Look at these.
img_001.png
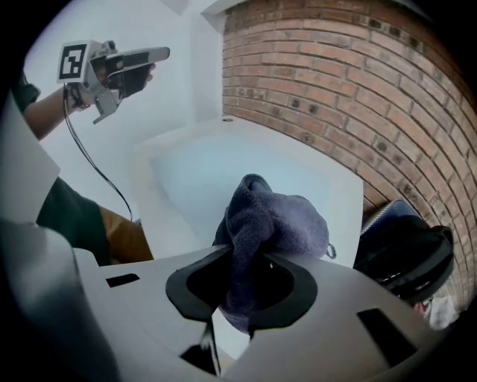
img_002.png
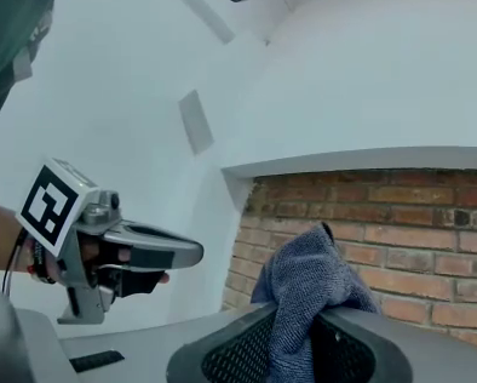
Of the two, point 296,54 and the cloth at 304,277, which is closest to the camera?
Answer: The cloth at 304,277
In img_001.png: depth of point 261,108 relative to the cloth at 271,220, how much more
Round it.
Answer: 0.41m
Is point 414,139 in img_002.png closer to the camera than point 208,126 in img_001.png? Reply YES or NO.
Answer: YES
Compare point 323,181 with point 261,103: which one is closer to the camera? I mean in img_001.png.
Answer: Point 323,181
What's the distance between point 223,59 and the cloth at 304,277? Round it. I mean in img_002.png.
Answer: 1.01m
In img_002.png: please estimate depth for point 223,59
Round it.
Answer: 0.82m
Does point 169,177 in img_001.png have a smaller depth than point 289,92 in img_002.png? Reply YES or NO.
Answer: YES
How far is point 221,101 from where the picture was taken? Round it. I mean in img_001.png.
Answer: 0.65m
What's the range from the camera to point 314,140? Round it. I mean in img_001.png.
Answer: 0.41m
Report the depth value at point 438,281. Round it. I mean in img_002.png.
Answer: 0.22m
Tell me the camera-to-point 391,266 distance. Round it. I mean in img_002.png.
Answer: 0.31m
